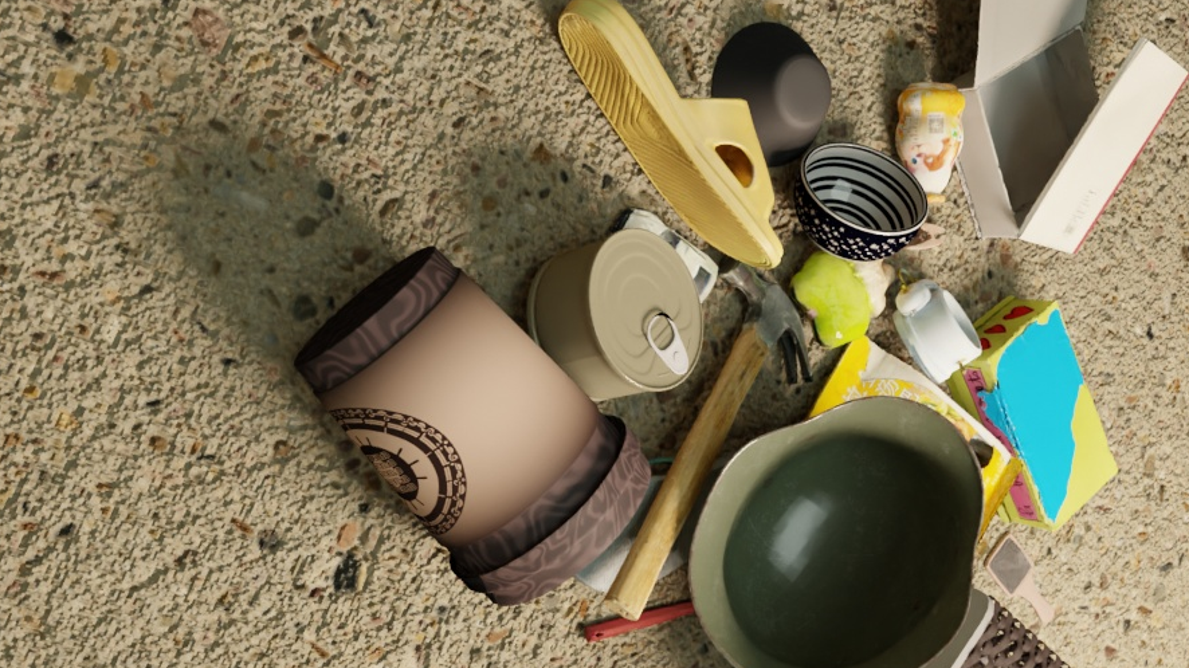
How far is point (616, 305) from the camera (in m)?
0.938
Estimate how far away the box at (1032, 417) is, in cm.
128.3
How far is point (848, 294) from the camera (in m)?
1.121
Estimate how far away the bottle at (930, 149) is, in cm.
115.7
